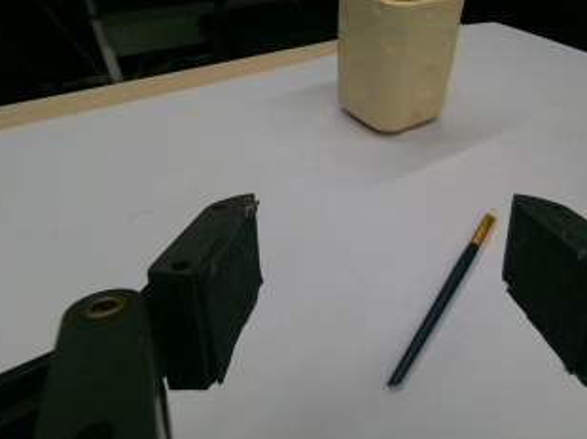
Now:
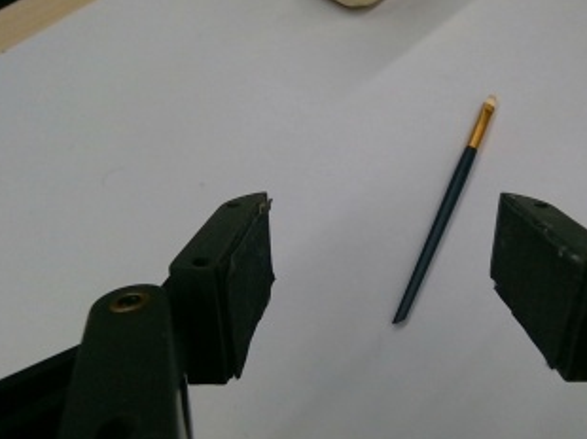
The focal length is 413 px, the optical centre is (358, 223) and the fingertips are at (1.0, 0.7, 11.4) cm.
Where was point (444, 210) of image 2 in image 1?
[447, 290]
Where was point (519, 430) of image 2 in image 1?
out of view
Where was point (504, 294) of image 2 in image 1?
[518, 297]
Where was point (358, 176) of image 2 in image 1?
[368, 252]
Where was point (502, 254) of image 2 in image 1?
[516, 257]
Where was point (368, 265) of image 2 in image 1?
[368, 328]
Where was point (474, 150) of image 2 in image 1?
[476, 247]
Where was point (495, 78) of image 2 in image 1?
[497, 198]
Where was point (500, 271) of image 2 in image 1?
[514, 274]
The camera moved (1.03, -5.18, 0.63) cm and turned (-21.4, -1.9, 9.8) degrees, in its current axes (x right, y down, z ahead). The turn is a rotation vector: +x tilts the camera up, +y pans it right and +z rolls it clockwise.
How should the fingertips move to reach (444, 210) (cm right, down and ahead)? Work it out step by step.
Same point in image 1: (447, 290)
Lens distortion: small
With the camera's turn undone = (447, 290) rotated by (21.4, 1.9, -9.8) degrees = (460, 116)
Shift in y = 116 - 210 = -94 px
Pixels from centre = 116 - 223 = -107 px
Depth = (focal length · move down - pixels from centre · move ahead) / shift = (413 · (-5.18) - (-107) · 0.63) / (-94) = (-2139.34 - (-67.41)) / (-94) = -2071.93 / (-94) = 22.0 cm
Right of the camera = (x - centre x) · depth / focal length = (444 - 358) · 22.0 / 413 = 4.6 cm
Down from the camera = (y - centre y) · depth / focal length = (210 - 223) · 22.0 / 413 = -0.7 cm
From the fingertips = (right, down, depth) - fingertips = (4.6, -0.7, 22.0) - (1.0, 0.7, 11.4) = (3.6, -1.4, 10.6) cm
Between the fingers? no
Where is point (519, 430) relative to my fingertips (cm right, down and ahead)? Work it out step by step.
Same point in image 1: out of view, so can't triangulate
Estimated depth ≈ 17.5 cm
Right of the camera ≈ 6.9 cm
Down from the camera ≈ 8.9 cm
From the fingertips = (right, down, depth) - fingertips = (6.9, 8.9, 17.5) - (1.0, 0.7, 11.4) = (5.9, 8.2, 6.1) cm
Between the fingers? no
